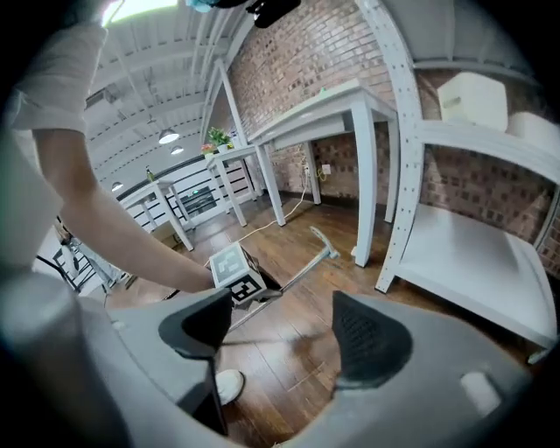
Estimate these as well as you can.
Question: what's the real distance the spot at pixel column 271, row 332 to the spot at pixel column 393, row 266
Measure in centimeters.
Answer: 52.6 centimeters

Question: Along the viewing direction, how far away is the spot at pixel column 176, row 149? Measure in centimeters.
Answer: 378.1 centimeters

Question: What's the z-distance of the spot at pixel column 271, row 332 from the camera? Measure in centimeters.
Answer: 44.6 centimeters

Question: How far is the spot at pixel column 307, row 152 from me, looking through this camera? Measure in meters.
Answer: 1.136 meters

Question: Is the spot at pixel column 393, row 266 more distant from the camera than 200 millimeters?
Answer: yes

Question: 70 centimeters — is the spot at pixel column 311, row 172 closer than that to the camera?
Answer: no

